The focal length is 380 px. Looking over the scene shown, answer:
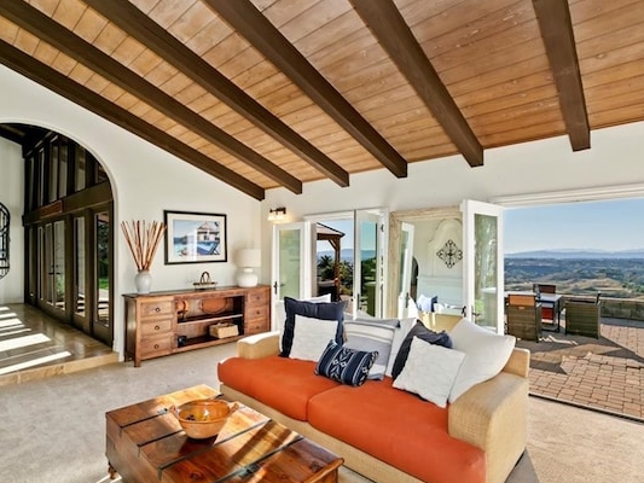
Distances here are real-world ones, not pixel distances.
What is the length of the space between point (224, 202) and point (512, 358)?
4.84 m

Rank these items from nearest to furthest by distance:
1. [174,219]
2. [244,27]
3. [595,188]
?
[244,27]
[595,188]
[174,219]

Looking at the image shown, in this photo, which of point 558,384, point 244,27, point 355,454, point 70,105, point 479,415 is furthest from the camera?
point 70,105

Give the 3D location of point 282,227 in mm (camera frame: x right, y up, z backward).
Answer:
(-631, 221, -6177)

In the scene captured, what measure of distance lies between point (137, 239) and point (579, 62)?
508 cm

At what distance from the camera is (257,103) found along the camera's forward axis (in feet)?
12.8

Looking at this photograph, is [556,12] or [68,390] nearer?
[556,12]

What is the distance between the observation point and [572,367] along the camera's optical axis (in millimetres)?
4459

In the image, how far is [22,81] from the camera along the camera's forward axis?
14.2ft

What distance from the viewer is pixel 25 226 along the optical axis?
8.99 m

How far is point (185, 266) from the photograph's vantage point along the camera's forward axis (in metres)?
5.73

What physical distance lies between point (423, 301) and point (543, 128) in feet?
11.9

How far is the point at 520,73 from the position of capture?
2.81 m

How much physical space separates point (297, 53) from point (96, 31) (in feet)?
5.90

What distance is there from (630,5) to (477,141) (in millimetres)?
1760

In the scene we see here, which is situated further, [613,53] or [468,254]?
[468,254]

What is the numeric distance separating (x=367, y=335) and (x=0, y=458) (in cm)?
269

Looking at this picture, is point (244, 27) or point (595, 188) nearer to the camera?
point (244, 27)

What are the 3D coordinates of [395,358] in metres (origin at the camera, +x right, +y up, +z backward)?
(0.57, -0.89, -2.87)

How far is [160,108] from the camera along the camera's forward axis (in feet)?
13.5

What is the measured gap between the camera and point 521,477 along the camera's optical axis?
2307mm

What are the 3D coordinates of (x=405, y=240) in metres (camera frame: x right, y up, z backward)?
(1.12, 0.01, -5.00)

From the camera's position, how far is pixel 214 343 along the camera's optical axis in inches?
218
